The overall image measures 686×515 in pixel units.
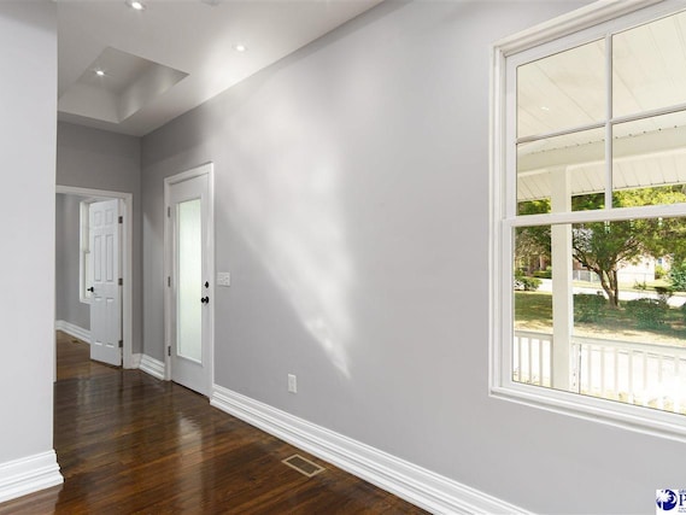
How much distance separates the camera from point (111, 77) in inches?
162

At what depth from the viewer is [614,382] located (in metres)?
1.84

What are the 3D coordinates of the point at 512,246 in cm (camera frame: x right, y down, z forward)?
(81, -5, 200)

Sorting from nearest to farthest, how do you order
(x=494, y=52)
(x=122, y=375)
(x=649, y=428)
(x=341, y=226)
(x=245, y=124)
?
(x=649, y=428), (x=494, y=52), (x=341, y=226), (x=245, y=124), (x=122, y=375)

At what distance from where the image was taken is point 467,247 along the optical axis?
6.80ft

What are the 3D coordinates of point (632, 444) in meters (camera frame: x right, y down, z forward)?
(1.11, 0.72, 1.62)

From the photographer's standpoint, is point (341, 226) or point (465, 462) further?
point (341, 226)

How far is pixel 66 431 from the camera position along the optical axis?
3.14 meters

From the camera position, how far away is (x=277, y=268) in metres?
3.15

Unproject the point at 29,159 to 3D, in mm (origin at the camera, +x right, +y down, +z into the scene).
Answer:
(-1764, -550, 2390)

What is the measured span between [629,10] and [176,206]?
401 centimetres

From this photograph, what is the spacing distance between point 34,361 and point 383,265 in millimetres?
2058

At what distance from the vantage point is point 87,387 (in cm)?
421

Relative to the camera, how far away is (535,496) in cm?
185

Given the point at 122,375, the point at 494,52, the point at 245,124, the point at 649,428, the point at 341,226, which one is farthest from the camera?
the point at 122,375

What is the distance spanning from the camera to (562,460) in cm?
178

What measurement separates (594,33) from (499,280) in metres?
1.13

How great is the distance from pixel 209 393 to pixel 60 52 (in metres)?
2.95

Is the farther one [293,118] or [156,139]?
[156,139]

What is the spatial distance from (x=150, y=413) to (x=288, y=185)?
2.23 m

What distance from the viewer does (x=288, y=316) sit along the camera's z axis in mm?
3058

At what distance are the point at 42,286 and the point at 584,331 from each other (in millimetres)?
2878

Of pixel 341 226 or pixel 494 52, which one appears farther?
pixel 341 226
